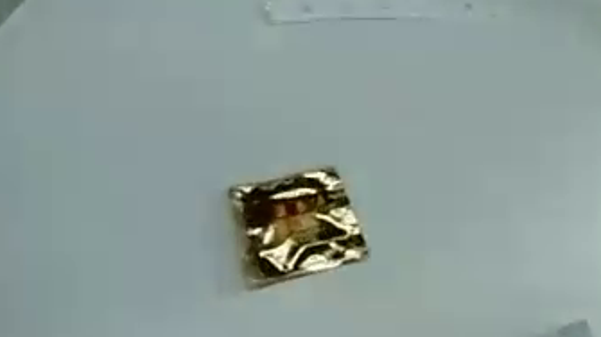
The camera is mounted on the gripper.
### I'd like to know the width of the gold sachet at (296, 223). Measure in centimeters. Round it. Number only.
6

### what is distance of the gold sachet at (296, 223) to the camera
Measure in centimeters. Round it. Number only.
20

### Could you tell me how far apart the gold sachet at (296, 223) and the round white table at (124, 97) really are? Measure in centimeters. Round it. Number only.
18

